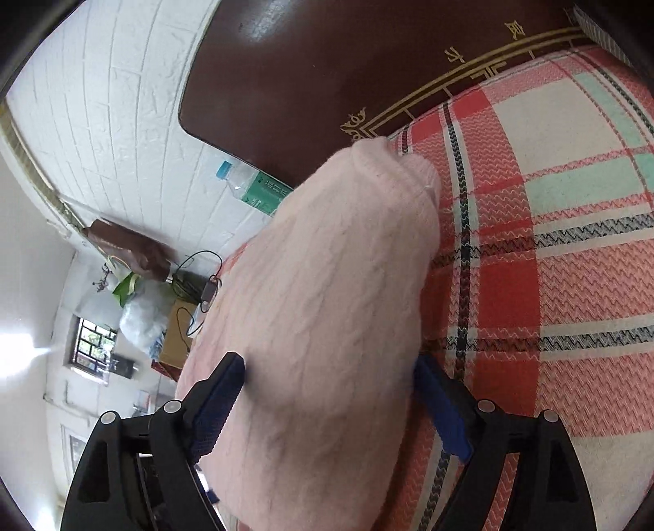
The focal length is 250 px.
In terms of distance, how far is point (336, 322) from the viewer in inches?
4.16

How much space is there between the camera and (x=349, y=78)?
182mm

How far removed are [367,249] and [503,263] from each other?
76 millimetres

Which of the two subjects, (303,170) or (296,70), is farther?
(303,170)

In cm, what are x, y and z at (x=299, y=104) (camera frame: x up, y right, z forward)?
(19.8, -3.2, 22.8)

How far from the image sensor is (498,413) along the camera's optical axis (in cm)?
6.4

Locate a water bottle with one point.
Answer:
(253, 184)

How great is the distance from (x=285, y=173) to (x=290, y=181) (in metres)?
0.017

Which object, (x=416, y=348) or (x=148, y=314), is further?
(x=148, y=314)

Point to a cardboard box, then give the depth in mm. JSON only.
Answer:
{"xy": [175, 339], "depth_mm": 1013}

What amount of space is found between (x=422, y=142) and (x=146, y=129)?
442mm

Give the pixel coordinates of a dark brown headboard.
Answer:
(327, 61)

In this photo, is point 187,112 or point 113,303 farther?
point 113,303

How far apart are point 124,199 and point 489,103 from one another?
83.8cm

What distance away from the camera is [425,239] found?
0.397ft

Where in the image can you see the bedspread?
(552, 245)

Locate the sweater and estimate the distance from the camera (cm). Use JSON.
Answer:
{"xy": [335, 286], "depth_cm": 11.1}

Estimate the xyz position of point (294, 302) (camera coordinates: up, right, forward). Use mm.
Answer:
(-9, -16, 117)

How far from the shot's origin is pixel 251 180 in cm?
37.0

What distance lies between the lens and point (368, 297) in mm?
108

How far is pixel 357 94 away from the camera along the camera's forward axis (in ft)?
0.658

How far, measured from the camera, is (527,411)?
3.02 inches
